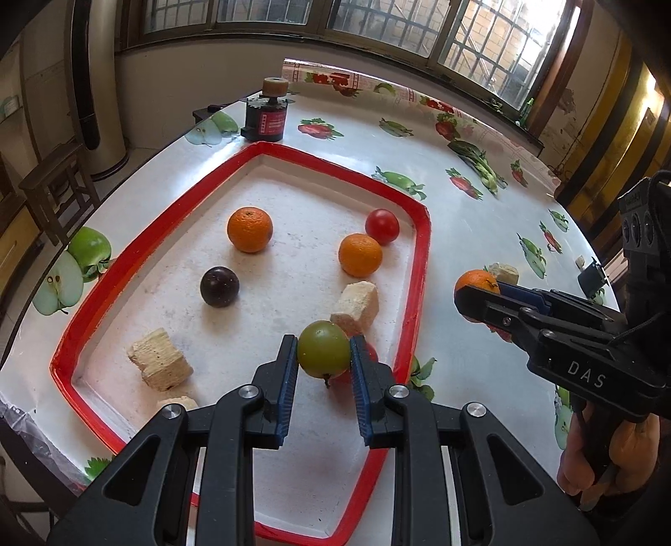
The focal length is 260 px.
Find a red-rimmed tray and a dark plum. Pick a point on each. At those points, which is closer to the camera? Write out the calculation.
Red-rimmed tray: at (422, 261), depth ≈ 21.1 cm
Dark plum: at (219, 287), depth ≈ 15.7 cm
Comparison: 15.7 < 21.1
Closer to the camera: dark plum
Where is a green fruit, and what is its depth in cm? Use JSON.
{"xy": [323, 349], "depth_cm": 11.0}
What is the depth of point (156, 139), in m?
1.416
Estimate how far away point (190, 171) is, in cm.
24.7
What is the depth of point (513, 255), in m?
0.304
